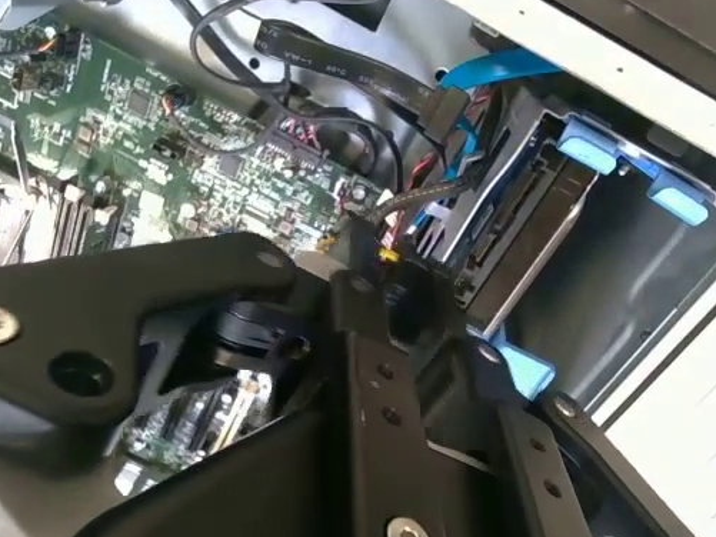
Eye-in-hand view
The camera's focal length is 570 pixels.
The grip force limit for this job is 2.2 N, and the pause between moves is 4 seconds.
How far is the point at pixel (526, 226) located from point (423, 487), in centimetres? No need to be exact. Number only.

12

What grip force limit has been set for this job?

2.2 N

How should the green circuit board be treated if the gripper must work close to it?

Avoid pressing on its components.

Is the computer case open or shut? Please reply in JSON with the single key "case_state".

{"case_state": "open"}

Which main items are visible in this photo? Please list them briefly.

Circuit board, cables, metal case, blue plastic parts, black gripper

Report the depth value at point (117, 259). Answer in centimetres. No need to be exact. Number only.

9

